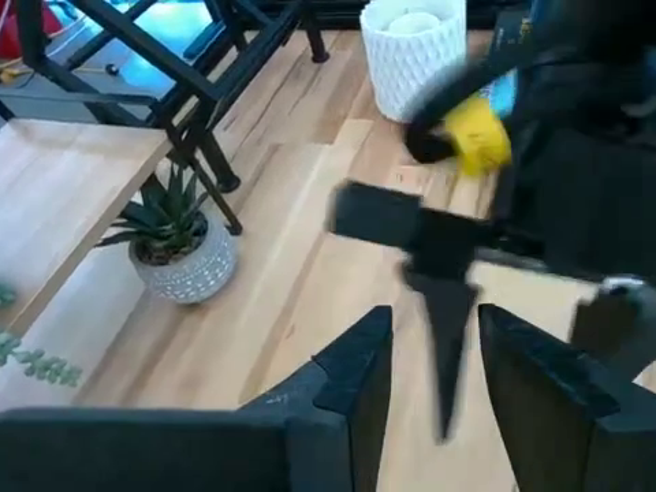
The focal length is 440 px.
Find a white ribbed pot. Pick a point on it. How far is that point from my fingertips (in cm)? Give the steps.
Where the fingertips would meet: pixel (425, 327), depth ~ 11.0 cm
White ribbed pot: pixel (186, 280), depth ~ 43.0 cm
Forward = object depth - fingertip depth = 43.0 - 11.0 = 32.0 cm
Right of the fingertips ~ -20.3 cm
Down from the fingertips ~ 1.1 cm
Distance = sqrt(forward**2 + right**2 + down**2) = sqrt(32.0**2 + (-20.3)**2 + 1.1**2) = 37.9 cm
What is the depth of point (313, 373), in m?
0.069
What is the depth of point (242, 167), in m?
0.590
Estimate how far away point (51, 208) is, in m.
0.345
